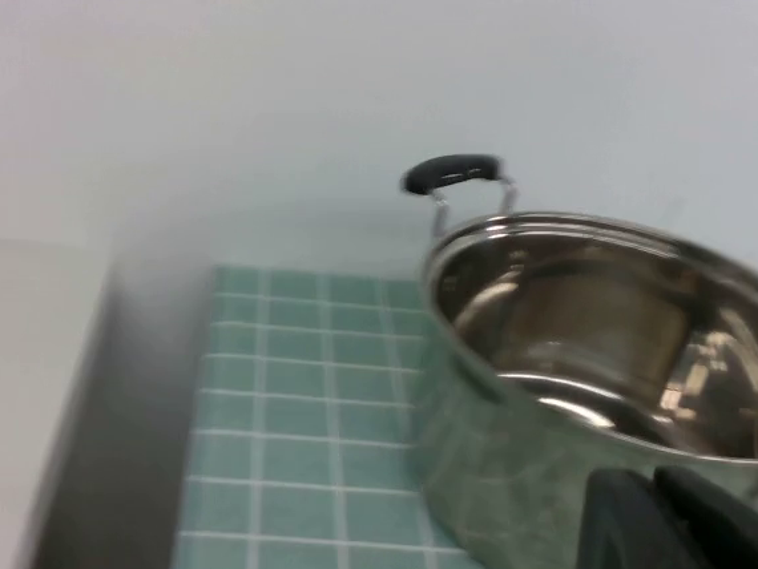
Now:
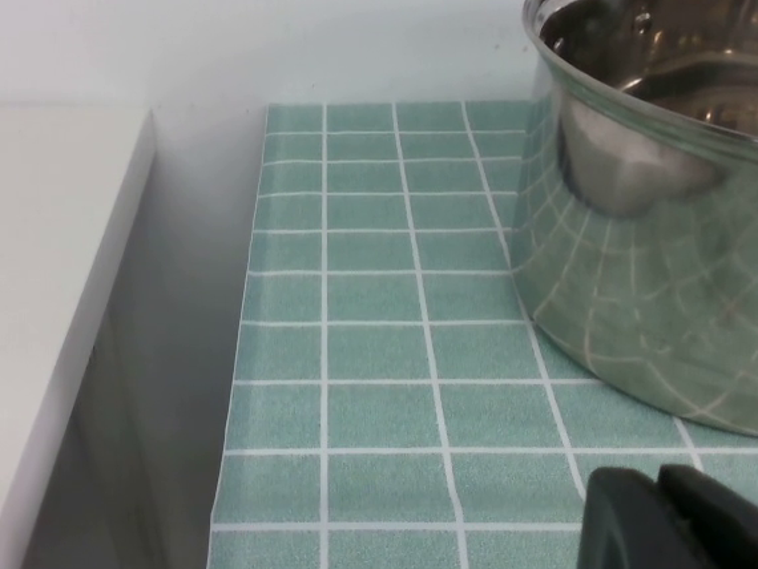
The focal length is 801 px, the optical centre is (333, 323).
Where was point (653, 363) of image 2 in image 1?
[507, 546]
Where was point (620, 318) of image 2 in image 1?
[485, 509]
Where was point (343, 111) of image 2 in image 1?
[277, 276]
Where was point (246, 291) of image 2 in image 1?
[193, 448]
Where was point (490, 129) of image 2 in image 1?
[400, 307]
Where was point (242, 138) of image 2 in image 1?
[189, 287]
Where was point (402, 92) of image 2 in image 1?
[330, 265]
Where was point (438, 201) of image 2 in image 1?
[354, 373]
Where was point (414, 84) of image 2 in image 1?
[340, 260]
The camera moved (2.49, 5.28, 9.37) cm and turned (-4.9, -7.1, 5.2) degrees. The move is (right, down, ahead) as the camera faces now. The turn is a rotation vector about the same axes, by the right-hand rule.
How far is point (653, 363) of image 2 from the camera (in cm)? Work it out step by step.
Match in image 1: (507, 546)
Lens distortion: small
Without the rotation = (507, 546) rotated by (4.9, 7.1, -5.2) degrees = (627, 459)
Shift in y = 459 − 363 = 96 px
Pixels from centre = 459 − 323 = 136 px
Depth = (focal length × move down − pixels from centre × move ahead) ÷ shift = (801 × 5.28 − 136 × 9.37) ÷ 96 = (4229.28 − 1274.32) ÷ 96 = 2954.96 ÷ 96 = 30.8 cm
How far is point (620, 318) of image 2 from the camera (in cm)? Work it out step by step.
Match in image 1: (485, 509)
Lens distortion: small
Without the rotation = (485, 509) rotated by (4.9, 7.1, -5.2) degrees = (601, 424)
Shift in y = 424 − 318 = 106 px
Pixels from centre = 424 − 323 = 101 px
Depth = (focal length × move down − pixels from centre × move ahead) ÷ shift = (801 × 5.28 − 101 × 9.37) ÷ 106 = (4229.28 − 946.37) ÷ 106 = 3282.91 ÷ 106 = 31.0 cm
